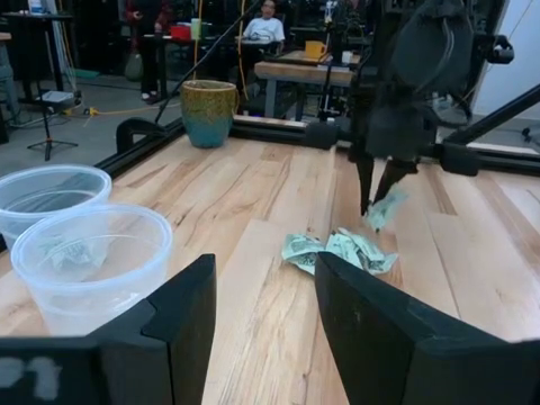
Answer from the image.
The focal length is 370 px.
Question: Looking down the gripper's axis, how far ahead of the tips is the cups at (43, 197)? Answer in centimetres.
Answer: 24.4 centimetres

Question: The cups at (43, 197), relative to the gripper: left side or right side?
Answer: left

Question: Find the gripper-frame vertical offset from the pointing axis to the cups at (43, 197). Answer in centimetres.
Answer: down 5.9 centimetres

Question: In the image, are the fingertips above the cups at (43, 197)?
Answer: no

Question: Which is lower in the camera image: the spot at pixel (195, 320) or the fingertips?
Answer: the spot at pixel (195, 320)

